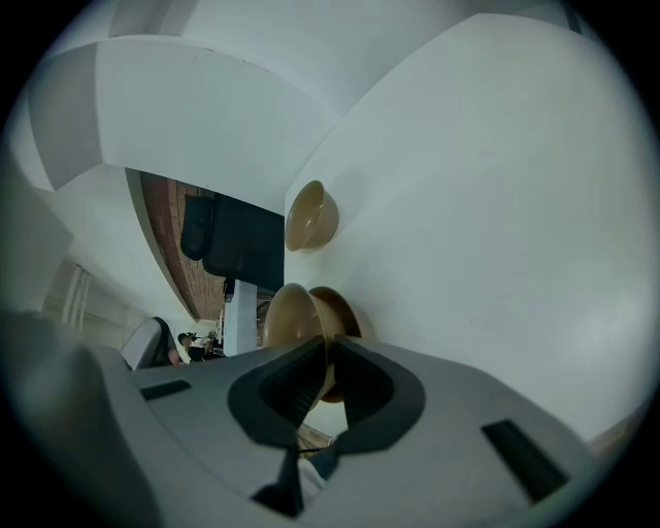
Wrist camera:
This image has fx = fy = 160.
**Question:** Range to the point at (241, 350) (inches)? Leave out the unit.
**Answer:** 32.4

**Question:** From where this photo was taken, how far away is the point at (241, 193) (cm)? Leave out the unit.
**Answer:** 48.2

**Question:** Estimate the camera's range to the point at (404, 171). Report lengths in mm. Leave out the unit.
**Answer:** 163

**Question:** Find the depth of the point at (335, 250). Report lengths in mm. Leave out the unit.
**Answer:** 235

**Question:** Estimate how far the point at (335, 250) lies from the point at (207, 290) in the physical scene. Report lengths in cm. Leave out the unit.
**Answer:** 223.4

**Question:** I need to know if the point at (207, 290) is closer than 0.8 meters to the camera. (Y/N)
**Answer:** N.

